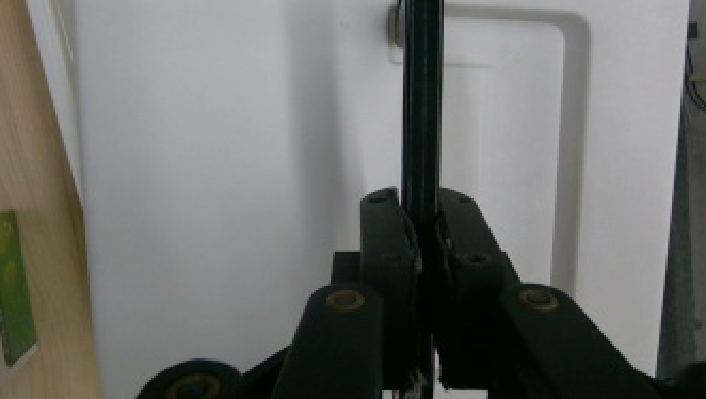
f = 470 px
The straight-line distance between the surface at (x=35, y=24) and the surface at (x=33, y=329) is 7.1 in.
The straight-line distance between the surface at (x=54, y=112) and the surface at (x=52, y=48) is 1.5 in.
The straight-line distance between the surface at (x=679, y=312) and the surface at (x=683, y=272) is 4.7 in.
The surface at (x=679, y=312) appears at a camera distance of 51.2 in.
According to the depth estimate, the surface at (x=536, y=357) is 2.3 in from the camera.
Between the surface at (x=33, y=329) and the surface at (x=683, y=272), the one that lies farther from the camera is the surface at (x=683, y=272).
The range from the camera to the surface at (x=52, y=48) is 11.2 in.
